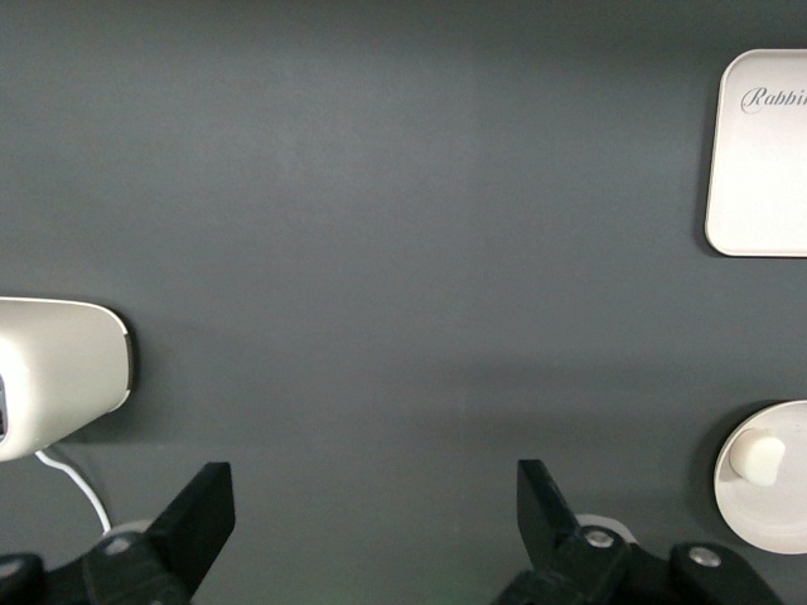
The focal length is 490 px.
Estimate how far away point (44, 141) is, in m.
0.556
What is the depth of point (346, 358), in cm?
59.0
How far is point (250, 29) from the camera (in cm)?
53.4
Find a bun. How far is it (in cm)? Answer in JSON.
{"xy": [757, 458], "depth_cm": 56.3}
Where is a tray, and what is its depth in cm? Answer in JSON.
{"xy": [763, 163], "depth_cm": 54.5}
